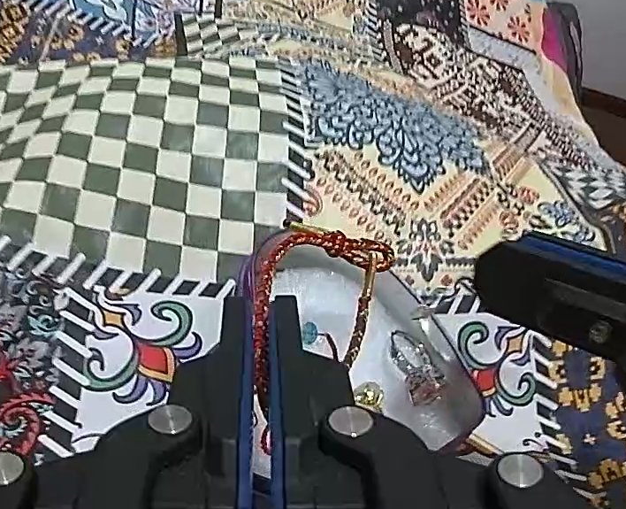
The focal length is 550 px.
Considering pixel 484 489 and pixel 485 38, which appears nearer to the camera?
pixel 484 489

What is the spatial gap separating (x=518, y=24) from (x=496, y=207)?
534mm

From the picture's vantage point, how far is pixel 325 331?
0.627 ft

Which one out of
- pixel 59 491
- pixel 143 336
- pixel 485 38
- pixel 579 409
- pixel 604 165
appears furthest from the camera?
pixel 485 38

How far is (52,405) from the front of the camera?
16.0cm

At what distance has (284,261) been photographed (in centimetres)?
20.4

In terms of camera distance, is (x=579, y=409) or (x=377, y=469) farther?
(x=579, y=409)

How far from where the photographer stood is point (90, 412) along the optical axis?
162 millimetres

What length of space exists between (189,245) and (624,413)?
0.756 feet

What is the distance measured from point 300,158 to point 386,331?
93mm

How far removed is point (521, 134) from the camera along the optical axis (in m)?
0.527

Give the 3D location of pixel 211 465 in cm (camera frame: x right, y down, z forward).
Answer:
(-1.4, 3.2, 7.6)

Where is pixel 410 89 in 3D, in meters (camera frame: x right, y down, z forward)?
(0.072, -0.117, 0.376)

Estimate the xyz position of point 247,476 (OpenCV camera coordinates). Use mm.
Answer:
(-9, 33, 75)

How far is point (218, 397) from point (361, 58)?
0.482 meters

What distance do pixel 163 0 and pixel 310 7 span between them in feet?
0.509

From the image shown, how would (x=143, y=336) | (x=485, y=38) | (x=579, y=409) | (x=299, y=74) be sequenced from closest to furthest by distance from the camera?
(x=143, y=336) < (x=579, y=409) < (x=299, y=74) < (x=485, y=38)

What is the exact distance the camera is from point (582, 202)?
0.307 metres

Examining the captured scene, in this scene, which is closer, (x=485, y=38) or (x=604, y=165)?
(x=604, y=165)

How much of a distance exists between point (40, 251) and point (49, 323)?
29mm

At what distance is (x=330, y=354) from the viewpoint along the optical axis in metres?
0.186

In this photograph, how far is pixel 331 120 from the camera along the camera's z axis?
0.260 m

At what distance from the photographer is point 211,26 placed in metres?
0.450
